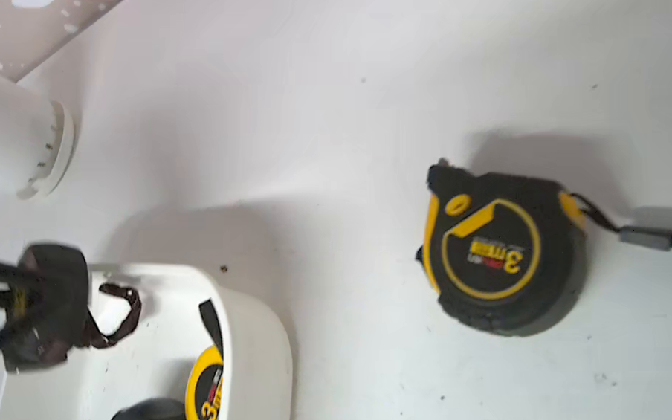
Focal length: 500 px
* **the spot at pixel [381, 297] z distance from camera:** 27.6 centimetres
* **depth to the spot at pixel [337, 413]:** 27.7 centimetres
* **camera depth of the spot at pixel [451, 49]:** 28.5 centimetres
